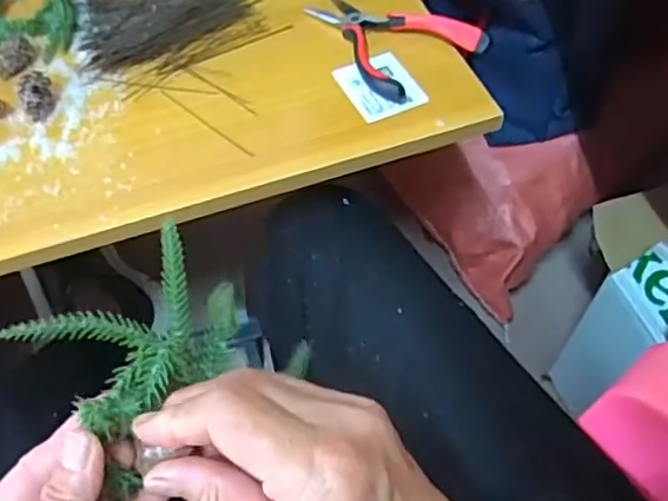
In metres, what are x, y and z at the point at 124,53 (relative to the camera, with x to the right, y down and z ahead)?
(-0.161, -0.150, 0.527)

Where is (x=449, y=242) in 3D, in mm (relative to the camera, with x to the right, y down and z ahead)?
(153, -10, 936)

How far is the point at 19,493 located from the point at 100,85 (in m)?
0.341

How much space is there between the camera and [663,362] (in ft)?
1.263

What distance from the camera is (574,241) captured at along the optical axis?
3.385ft

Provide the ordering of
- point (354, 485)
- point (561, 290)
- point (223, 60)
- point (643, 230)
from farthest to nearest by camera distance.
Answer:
point (561, 290) → point (643, 230) → point (223, 60) → point (354, 485)

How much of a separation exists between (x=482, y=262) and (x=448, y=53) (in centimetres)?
43.6

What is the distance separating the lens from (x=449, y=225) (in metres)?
0.925

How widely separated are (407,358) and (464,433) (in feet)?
0.199

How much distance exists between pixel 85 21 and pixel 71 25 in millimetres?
12

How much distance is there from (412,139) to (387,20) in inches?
4.40

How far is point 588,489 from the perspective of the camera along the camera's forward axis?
0.434 meters

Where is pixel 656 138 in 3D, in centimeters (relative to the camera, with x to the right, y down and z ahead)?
(46.8, -16.1, 105.7)

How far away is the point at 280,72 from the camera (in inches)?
20.41

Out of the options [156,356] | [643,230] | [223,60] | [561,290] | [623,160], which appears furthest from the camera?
[623,160]

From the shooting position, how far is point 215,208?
458mm

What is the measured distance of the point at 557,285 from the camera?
100.6 cm

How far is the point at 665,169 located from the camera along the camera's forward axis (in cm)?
106.0

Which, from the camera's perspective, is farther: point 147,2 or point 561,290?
point 561,290

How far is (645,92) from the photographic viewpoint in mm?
1049

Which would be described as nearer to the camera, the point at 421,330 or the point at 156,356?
the point at 156,356

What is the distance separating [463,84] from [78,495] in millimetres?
388

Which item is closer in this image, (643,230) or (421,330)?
(421,330)
